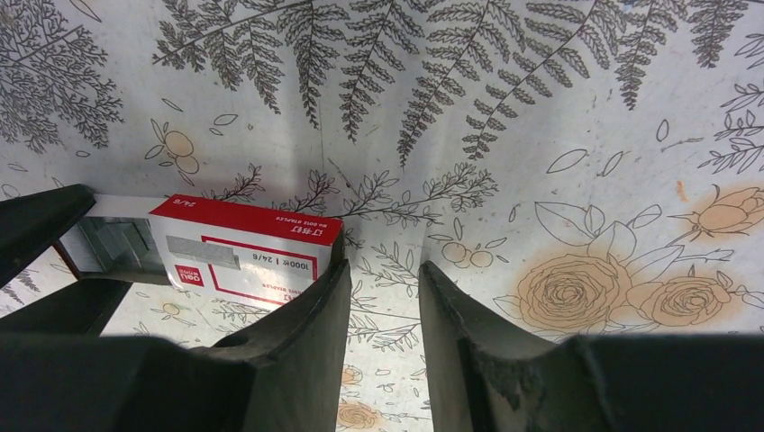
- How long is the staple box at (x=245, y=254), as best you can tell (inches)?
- 2.5 inches
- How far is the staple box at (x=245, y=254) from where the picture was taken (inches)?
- 5.4 inches
